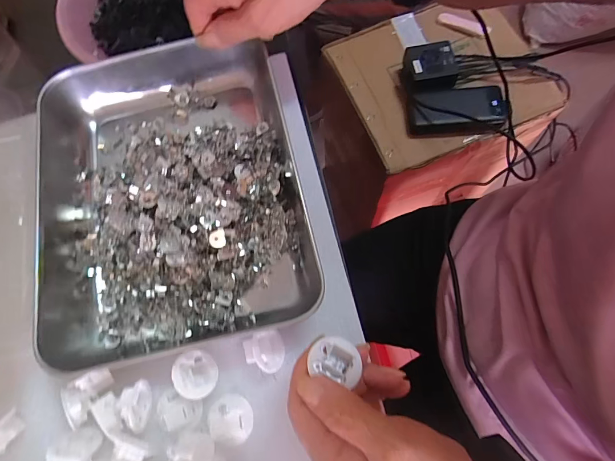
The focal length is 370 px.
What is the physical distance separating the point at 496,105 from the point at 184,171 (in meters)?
0.553

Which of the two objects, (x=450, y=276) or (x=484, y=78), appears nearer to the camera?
(x=450, y=276)

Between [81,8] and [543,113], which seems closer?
[81,8]

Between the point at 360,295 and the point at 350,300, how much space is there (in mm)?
260

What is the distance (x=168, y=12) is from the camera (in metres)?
0.350

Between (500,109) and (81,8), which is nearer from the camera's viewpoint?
(81,8)

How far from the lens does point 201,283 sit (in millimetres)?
278

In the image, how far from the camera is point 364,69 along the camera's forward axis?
685mm

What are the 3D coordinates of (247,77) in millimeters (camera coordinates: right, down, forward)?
(-55, -141, 338)

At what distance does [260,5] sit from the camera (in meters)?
0.269

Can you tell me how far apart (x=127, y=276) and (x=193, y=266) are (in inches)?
2.17

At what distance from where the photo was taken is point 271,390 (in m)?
0.271

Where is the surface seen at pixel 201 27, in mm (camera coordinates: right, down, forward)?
(-88, -168, 305)

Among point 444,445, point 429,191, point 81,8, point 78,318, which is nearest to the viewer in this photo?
point 444,445

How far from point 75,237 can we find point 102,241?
35 millimetres

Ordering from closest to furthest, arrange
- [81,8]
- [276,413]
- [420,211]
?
[276,413]
[81,8]
[420,211]

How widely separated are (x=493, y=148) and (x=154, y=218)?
2.054 ft

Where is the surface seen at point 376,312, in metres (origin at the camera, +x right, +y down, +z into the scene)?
(0.101, 0.120, 0.539)

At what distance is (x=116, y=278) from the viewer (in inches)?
11.41

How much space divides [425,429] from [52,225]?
1.078 ft

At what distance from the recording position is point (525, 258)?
0.328 metres

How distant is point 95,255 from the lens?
0.300 metres

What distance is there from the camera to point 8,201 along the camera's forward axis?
324mm
